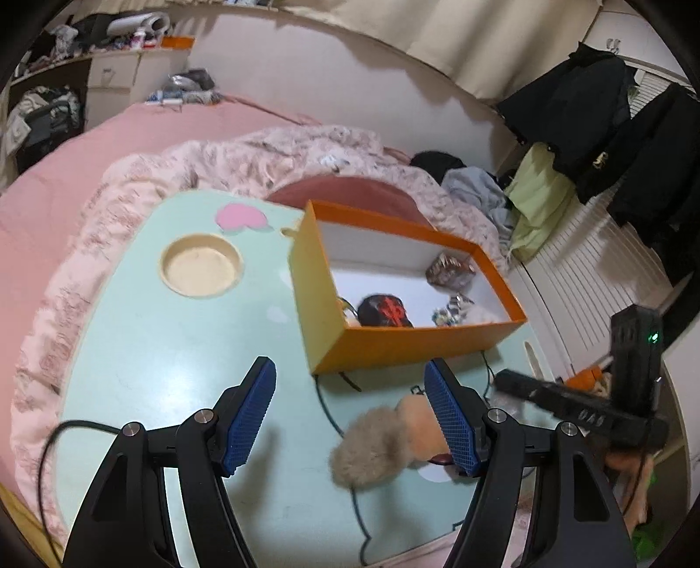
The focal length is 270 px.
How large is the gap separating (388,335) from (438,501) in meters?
0.143

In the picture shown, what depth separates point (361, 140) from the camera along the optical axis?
1.030 metres

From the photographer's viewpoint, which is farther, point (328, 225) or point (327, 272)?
point (328, 225)

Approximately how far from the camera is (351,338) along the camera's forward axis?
0.159 m

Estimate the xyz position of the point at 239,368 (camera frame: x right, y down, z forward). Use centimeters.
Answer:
(-7.5, 5.2, 17.0)

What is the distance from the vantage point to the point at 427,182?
109.4cm

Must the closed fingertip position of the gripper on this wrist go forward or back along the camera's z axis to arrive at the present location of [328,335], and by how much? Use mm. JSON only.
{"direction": "forward", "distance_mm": 36}

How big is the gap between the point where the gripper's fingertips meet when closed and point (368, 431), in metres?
0.055

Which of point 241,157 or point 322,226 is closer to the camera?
point 322,226

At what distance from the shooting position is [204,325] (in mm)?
178

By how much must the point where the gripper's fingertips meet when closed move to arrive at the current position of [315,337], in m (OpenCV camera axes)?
(-0.023, -0.004, 0.055)

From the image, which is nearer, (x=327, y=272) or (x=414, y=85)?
(x=327, y=272)

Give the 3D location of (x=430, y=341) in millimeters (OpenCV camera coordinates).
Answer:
(64, 37, 201)

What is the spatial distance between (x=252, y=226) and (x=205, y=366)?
163mm

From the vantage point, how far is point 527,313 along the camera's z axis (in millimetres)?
888

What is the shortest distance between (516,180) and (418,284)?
1.060 meters

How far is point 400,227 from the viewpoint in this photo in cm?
27.3

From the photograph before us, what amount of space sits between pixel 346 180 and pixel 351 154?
24.8 cm

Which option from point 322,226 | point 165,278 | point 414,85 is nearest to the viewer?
point 165,278

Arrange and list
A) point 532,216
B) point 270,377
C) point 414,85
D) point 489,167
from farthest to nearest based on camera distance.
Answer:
point 489,167, point 414,85, point 532,216, point 270,377

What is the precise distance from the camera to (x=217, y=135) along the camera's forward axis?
0.737m

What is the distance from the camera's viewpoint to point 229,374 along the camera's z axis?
0.165 meters

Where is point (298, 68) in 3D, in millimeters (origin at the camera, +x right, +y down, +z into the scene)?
(-243, -1095, 957)

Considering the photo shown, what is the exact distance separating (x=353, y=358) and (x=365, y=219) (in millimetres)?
136

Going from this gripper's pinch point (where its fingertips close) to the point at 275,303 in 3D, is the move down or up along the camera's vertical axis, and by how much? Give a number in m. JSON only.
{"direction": "up", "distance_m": 0.026}

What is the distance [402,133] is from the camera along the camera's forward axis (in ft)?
3.913

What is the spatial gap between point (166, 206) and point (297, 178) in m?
0.346
